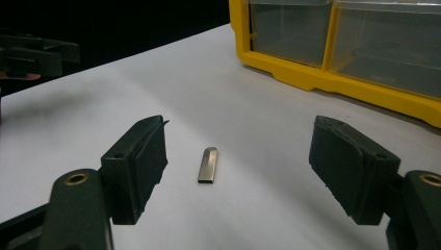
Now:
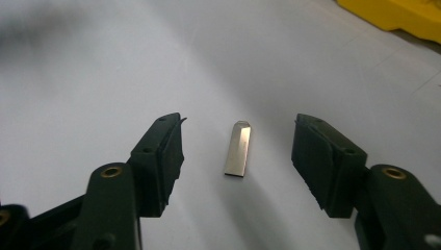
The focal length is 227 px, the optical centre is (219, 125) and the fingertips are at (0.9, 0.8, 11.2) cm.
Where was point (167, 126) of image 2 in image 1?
[146, 130]
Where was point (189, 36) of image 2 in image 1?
[172, 103]
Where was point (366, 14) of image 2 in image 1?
[293, 82]
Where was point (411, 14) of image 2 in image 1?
[317, 77]
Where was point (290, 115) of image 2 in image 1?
[249, 145]
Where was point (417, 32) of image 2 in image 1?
[325, 88]
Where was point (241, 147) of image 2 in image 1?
[210, 162]
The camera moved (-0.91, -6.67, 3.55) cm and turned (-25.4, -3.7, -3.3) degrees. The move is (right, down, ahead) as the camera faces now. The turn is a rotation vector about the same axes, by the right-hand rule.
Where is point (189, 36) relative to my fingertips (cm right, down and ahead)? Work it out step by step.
Same point in image 1: (172, 103)
Lens distortion: small
Without the rotation = (172, 103) rotated by (25.4, 3.7, 3.3) degrees = (186, -13)
Parallax in y = -13 - 36 = -49 px
Pixels from centre = -13 - 125 = -138 px
Depth = (focal length * move down - pixels from centre * move ahead) / parallax = (227 * (-6.67) - (-138) * 3.55) / (-49) = (-1514.09 - (-489.9)) / (-49) = -1024.19 / (-49) = 20.9 cm
Right of the camera = (x - centre x) * depth / focal length = (189 - 219) * 20.9 / 227 = -2.8 cm
Down from the camera = (y - centre y) * depth / focal length = (36 - 125) * 20.9 / 227 = -8.2 cm
From the fingertips = (right, down, depth) - fingertips = (-2.8, -8.2, 20.9) - (0.9, 0.8, 11.2) = (-3.7, -9.0, 9.7) cm
If I closed now, would that point be between the fingertips? no
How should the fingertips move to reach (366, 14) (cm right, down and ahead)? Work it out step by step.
Same point in image 1: (293, 82)
Lens distortion: small
Without the rotation = (293, 82) rotated by (25.4, 3.7, 3.3) degrees = (334, -37)
Parallax in y = -37 - 14 = -51 px
Pixels from centre = -37 - 125 = -162 px
Depth = (focal length * move down - pixels from centre * move ahead) / parallax = (227 * (-6.67) - (-162) * 3.55) / (-51) = (-1514.09 - (-575.1)) / (-51) = -938.99 / (-51) = 18.4 cm
Right of the camera: about 12.1 cm
Down from the camera: about -9.1 cm
From the fingertips = (right, down, depth) - fingertips = (12.1, -9.1, 18.4) - (0.9, 0.8, 11.2) = (11.2, -9.9, 7.2) cm
If I closed now, would that point be between the fingertips? no
